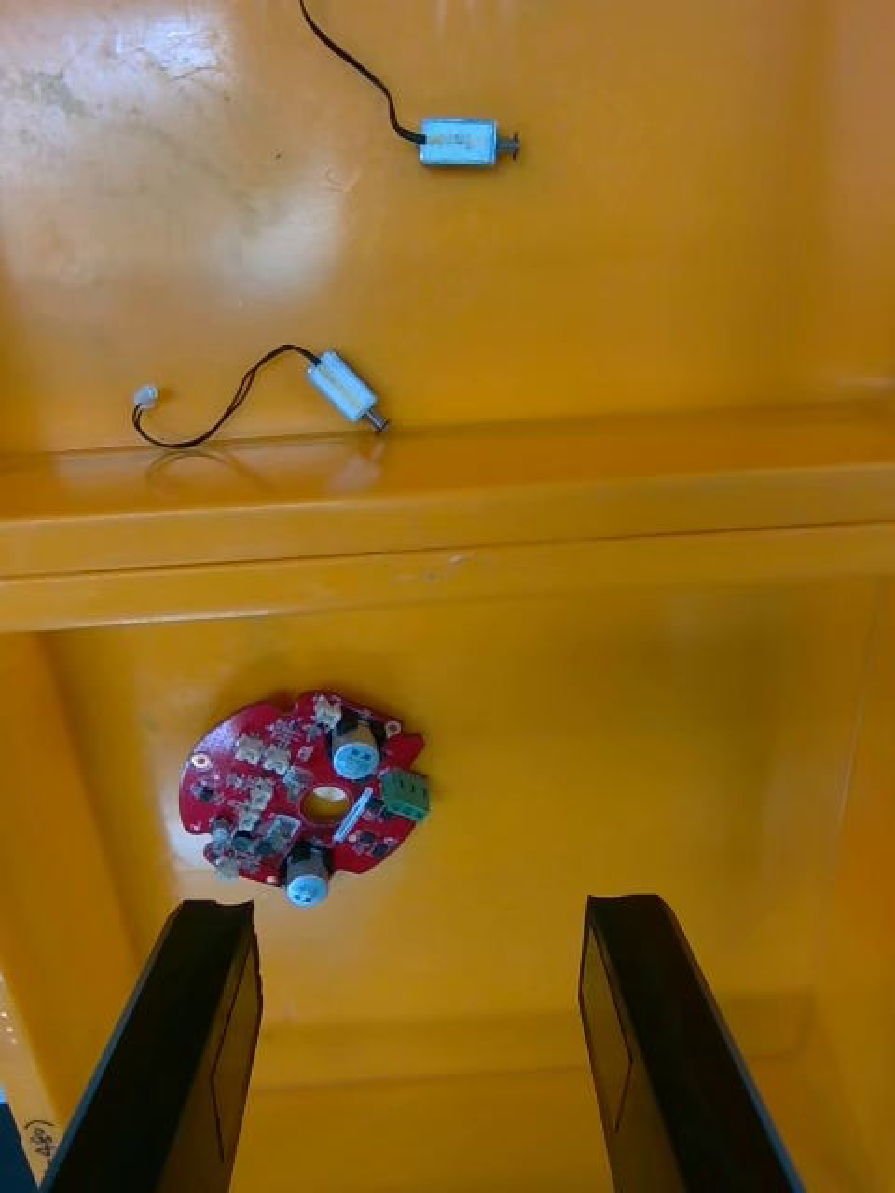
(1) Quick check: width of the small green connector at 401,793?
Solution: 1.7 centimeters
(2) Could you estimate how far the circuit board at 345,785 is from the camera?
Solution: 27.5 centimeters
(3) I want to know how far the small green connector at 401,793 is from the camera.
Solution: 26.9 centimeters
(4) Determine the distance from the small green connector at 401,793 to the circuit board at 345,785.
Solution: 2.2 centimeters
